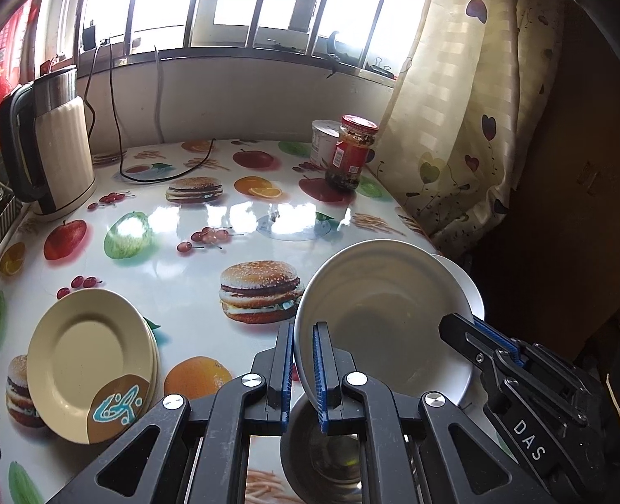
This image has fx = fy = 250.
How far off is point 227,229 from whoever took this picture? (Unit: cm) approx. 32.4 centimeters
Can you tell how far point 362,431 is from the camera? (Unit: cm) approx. 6.2 centimeters
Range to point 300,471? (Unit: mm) approx. 129 millimeters
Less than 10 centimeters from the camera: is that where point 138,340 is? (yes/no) no
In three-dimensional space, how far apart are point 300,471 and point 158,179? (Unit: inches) approx. 17.6 inches
